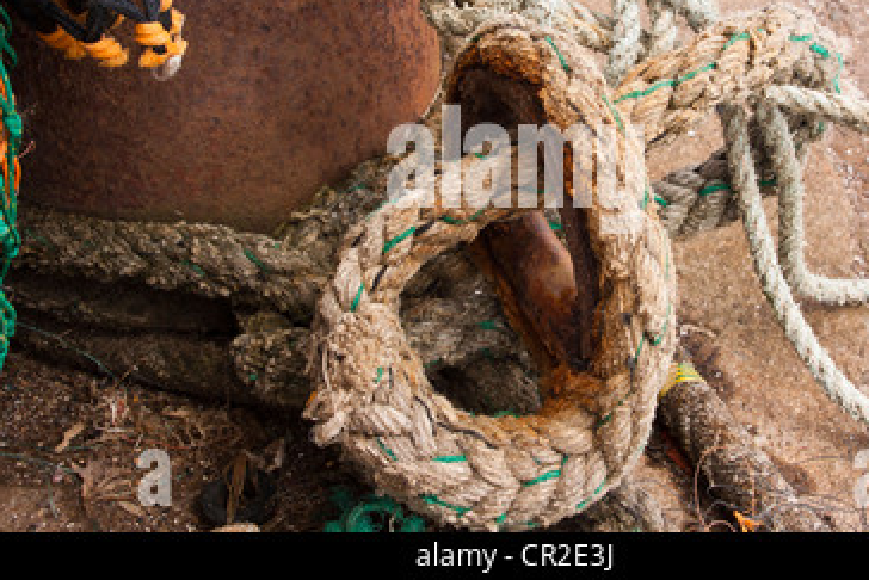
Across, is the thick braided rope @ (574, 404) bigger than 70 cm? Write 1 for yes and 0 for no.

0

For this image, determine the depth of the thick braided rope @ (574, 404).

That's 61 in.

